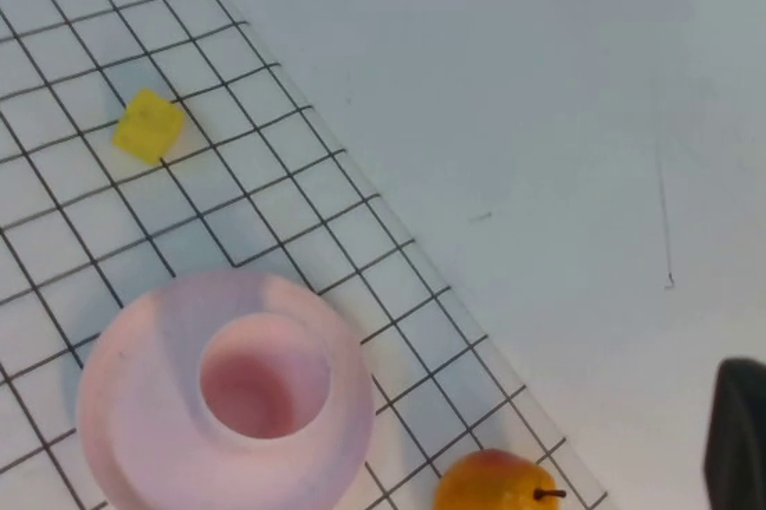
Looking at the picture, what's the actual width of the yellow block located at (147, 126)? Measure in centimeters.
4
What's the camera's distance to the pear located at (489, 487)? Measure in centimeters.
54
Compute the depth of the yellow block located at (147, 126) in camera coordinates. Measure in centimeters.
62
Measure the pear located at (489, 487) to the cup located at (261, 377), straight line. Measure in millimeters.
162
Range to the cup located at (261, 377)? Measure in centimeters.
54
